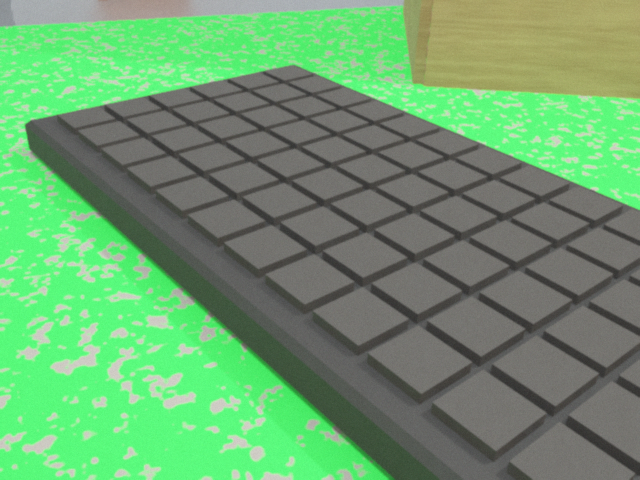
- Depth estimate for the keyboard at (383,268), please. Measure in cm. Number only.
= 18.2
- Depth estimate for the spot at (471,437), please. Measure in cm. Number only.
= 13.5
- Depth estimate for the spot at (148,118), please. Measure in cm. Number only.
= 26.4
- Depth estimate for the spot at (35,239), please. Measure in cm. Number only.
= 22.0
- Depth estimate for the spot at (51,14), please. Measure in cm. Number only.
= 313.2
- Depth estimate for the spot at (446,212), please. Measure in cm. Number only.
= 20.9
- Work out how far the spot at (384,417) is from the camera's viewpoint. Measure in cm. Number only.
= 14.2
